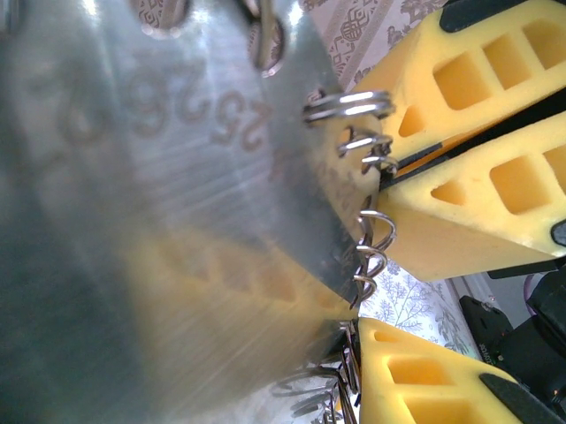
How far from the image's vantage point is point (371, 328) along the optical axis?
0.081 m

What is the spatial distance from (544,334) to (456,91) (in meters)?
0.376

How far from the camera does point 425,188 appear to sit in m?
0.063

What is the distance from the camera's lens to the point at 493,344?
38.9 centimetres

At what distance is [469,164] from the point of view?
64mm

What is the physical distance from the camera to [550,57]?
2.87 inches

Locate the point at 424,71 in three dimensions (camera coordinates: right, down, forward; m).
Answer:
(0.027, -0.028, 0.066)

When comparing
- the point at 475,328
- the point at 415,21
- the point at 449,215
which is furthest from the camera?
the point at 415,21

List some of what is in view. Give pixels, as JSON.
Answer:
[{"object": "keyring", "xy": [177, 177]}]

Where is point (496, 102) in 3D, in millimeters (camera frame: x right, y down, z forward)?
(41, -21, 67)

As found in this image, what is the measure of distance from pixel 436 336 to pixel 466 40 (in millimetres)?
375

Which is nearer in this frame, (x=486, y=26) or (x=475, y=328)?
(x=486, y=26)

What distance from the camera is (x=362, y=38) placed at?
499mm

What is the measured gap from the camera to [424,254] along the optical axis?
78 mm

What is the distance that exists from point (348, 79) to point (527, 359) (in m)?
0.427

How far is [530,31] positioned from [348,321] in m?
0.076

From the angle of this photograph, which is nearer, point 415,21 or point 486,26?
point 486,26

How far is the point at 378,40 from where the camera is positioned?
499 millimetres
